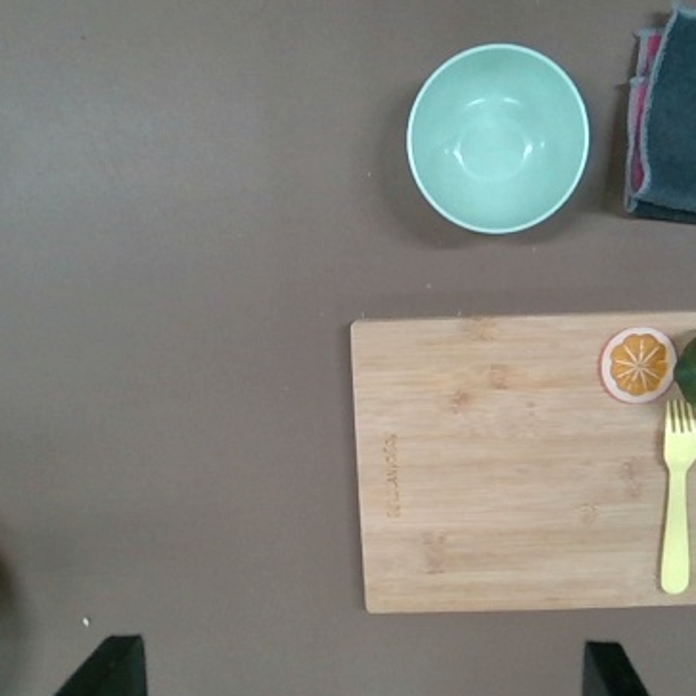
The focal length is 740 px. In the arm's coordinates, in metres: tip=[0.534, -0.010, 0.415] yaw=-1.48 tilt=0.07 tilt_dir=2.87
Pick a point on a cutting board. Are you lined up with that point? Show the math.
Cutting board: pixel (516, 482)
Spot straight below the gripper: (415, 369)
Gap right in the picture ≈ 0.078 m
Gap up in the picture ≈ -0.089 m
Picture right, in the arm's axes = (cos(yaw), sin(yaw)) = (cos(-1.48), sin(-1.48)) = (0.091, -0.996)
Picture up, in the arm's axes = (-sin(yaw), cos(yaw)) = (0.996, 0.091)
Move = gap right * picture right + gap up * picture up = 0.078 * (0.091, -0.996) + (-0.089) * (0.996, 0.091) = (-0.082, -0.086) m
New position = tip + move = (0.534, -0.010) + (-0.082, -0.086) = (0.452, -0.096) m
Distance to move = sqrt((-0.082)^2 + (-0.086)^2) = 0.119 m
Lined up (within 0.02 m)? 0.119 >= 0.02, so no
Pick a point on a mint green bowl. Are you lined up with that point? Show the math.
Mint green bowl: pixel (499, 137)
Spot straight below the gripper: (415, 369)
Gap right in the picture ≈ 0.062 m
Gap up in the picture ≈ 0.167 m
Picture right, in the arm's axes = (cos(yaw), sin(yaw)) = (cos(-1.48), sin(-1.48)) = (0.091, -0.996)
Picture up, in the arm's axes = (-sin(yaw), cos(yaw)) = (0.996, 0.091)
Move = gap right * picture right + gap up * picture up = 0.062 * (0.091, -0.996) + 0.167 * (0.996, 0.091) = (0.172, -0.047) m
New position = tip + move = (0.534, -0.010) + (0.172, -0.047) = (0.706, -0.057) m
Distance to move = sqrt(0.172^2 + (-0.047)^2) = 0.178 m
Lined up (within 0.02 m)? 0.178 >= 0.02, so no
